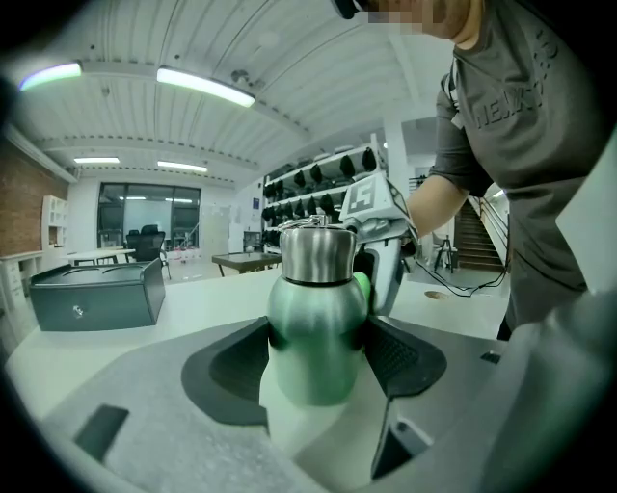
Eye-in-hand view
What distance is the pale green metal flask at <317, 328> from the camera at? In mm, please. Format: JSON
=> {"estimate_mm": 83}
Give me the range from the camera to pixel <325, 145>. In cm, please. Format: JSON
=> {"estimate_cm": 255.8}
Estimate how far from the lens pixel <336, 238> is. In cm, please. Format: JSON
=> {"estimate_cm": 8.8}
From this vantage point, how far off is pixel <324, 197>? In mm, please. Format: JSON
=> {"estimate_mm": 1679}
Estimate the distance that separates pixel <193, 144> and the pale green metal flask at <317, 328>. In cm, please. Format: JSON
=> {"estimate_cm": 418.2}
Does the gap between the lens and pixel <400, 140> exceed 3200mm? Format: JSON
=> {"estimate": false}
